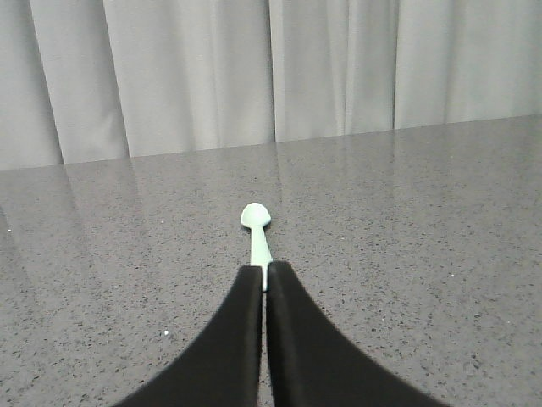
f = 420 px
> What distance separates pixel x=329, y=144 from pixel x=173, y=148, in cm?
about 28.9 cm
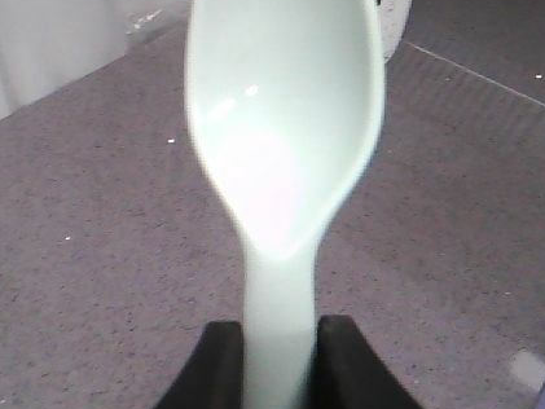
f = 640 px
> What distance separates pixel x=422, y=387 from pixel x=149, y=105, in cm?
about 46.6 cm
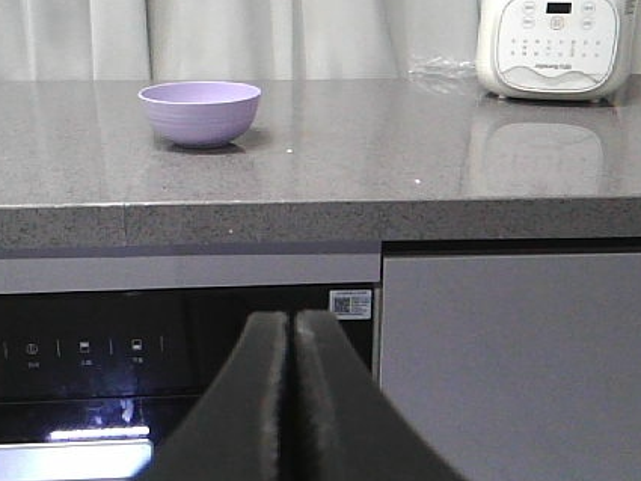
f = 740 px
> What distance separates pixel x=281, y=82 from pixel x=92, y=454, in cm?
about 68.5 cm
